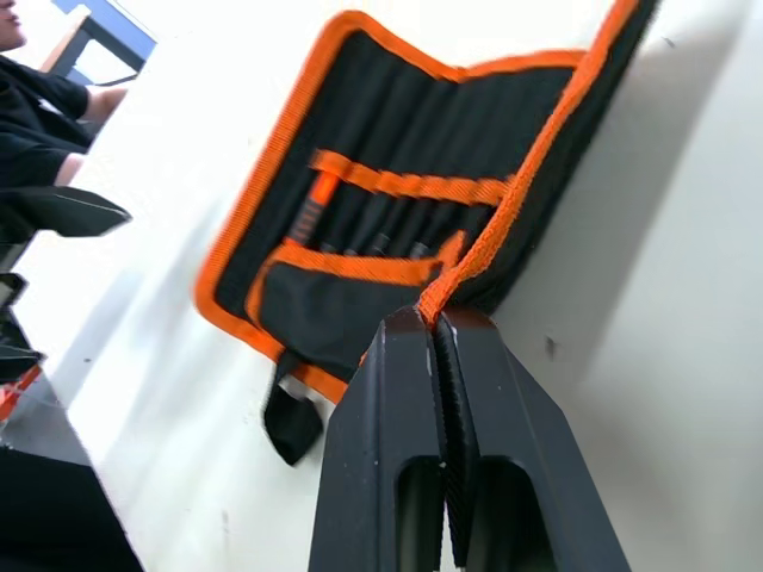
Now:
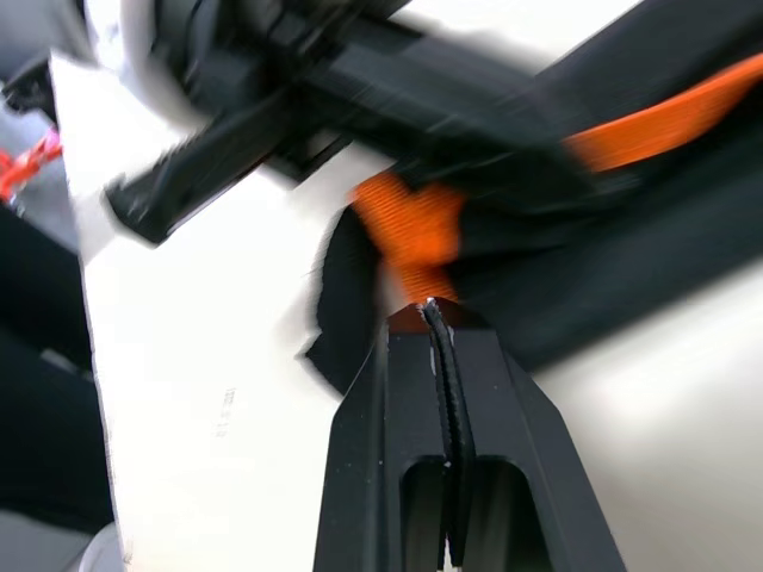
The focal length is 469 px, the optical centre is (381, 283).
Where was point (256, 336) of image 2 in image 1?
[212, 462]
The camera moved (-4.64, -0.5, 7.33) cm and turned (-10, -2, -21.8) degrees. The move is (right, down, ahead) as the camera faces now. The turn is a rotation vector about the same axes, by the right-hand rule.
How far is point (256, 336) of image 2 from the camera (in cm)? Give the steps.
Match in image 1: (212, 462)
Lens distortion: small
Corrected for the turn = (212, 462) rotated by (10, 2, 21.8) degrees = (199, 306)
Shift in x = 199 - 256 = -57 px
Pixels from centre = 199 - 381 = -182 px
Depth = (focal length * move right - pixels from centre * move ahead) / shift = (469 * (-4.64) - (-182) * 7.33) / (-57) = (-2176.16 - (-1334.06)) / (-57) = -842.1 / (-57) = 14.8 cm
